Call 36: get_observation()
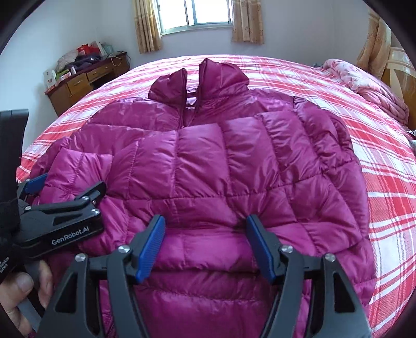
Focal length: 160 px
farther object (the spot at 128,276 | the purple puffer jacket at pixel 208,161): the purple puffer jacket at pixel 208,161
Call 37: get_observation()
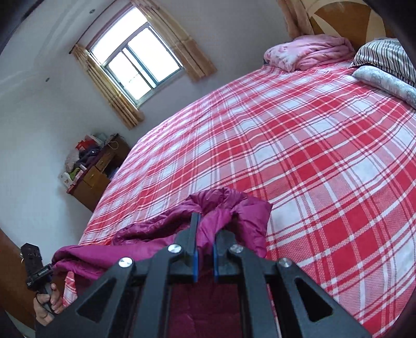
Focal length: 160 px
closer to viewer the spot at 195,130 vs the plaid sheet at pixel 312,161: the plaid sheet at pixel 312,161
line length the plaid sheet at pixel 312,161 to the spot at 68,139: 319.6 centimeters
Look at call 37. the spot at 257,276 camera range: 5.6 centimeters
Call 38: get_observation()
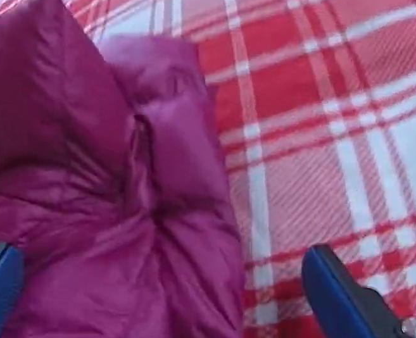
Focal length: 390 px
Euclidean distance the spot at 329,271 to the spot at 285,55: 14.2 centimeters
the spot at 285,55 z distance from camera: 20.9 centimeters
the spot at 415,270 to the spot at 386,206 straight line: 2.8 centimeters
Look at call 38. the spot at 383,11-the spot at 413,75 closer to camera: the spot at 413,75
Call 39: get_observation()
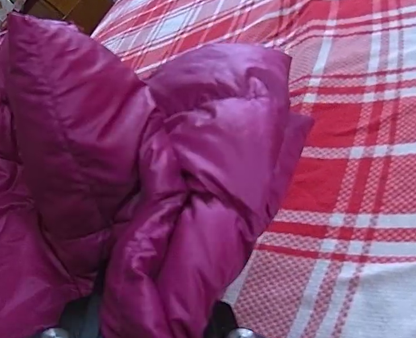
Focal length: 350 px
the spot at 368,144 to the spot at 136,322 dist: 18.8 centimeters
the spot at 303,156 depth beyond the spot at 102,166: 13.0 centimeters
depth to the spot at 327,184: 21.2 centimeters
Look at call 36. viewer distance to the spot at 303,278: 4.9 centimeters
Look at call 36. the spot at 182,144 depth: 15.1 centimeters
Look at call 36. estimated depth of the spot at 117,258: 6.5 centimeters
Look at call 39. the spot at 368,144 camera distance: 21.0 centimeters
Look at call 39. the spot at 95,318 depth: 8.2 centimeters
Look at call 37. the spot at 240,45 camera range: 152.3 centimeters
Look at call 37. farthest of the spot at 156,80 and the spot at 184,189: the spot at 156,80
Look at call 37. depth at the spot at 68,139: 200.5 centimeters
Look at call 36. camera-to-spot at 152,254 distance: 8.7 centimeters
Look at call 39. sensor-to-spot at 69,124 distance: 10.2 centimeters
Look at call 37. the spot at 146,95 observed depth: 214.1 centimeters
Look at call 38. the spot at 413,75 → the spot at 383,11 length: 5.8 centimeters
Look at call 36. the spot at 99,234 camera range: 10.3 centimeters
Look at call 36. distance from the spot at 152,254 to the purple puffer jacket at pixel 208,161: 8.7 centimeters
